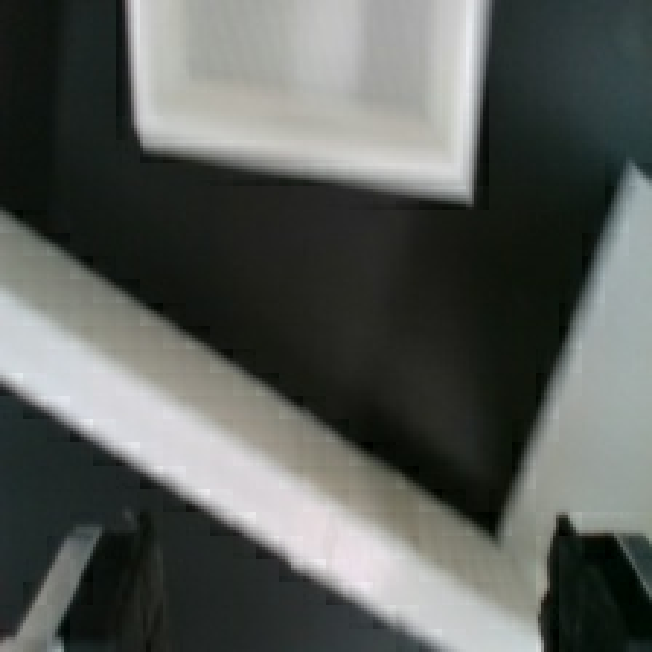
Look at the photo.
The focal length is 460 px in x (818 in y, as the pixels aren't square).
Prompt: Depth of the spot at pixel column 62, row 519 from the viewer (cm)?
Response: I'd estimate 22.9 cm.

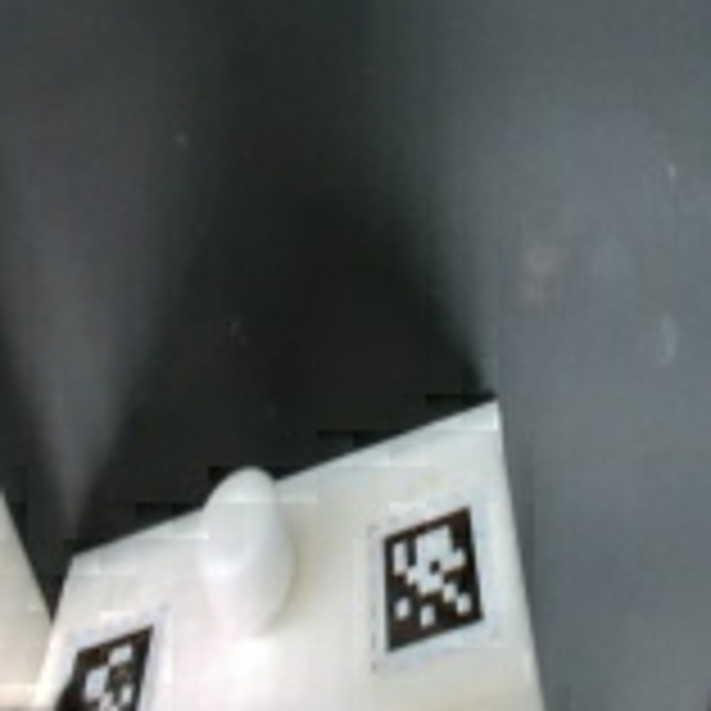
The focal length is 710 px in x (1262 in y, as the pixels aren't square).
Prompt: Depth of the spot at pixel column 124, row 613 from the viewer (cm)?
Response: I'd estimate 17.2 cm.

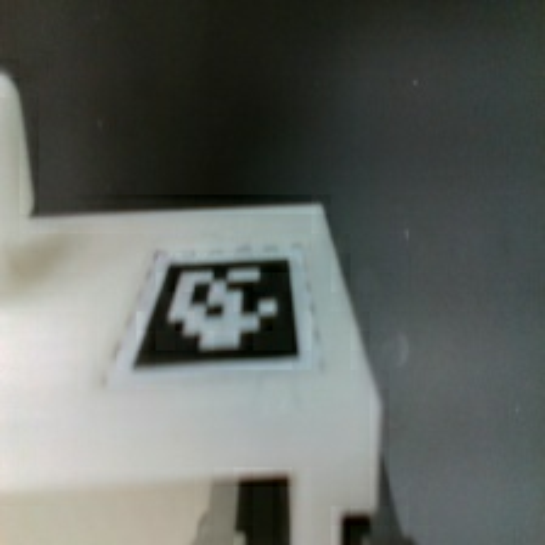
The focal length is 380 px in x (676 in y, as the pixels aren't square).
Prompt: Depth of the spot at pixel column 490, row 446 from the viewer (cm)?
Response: I'd estimate 14.7 cm.

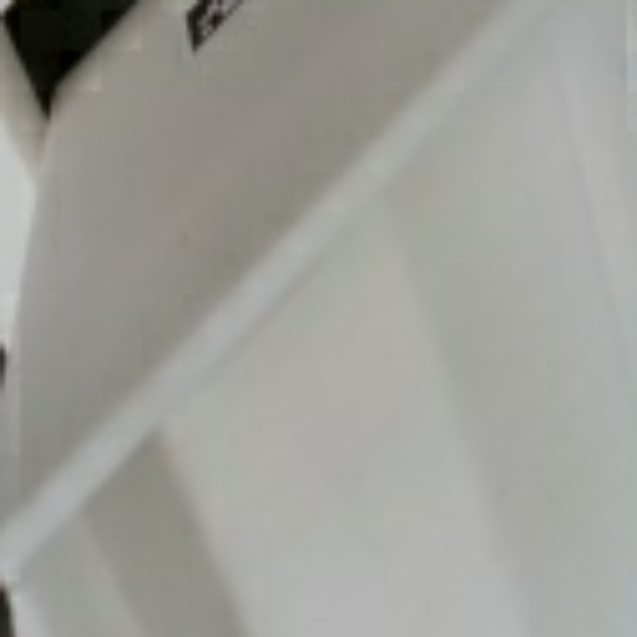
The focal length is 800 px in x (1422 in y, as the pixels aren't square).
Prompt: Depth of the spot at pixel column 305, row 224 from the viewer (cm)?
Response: I'd estimate 10.5 cm.

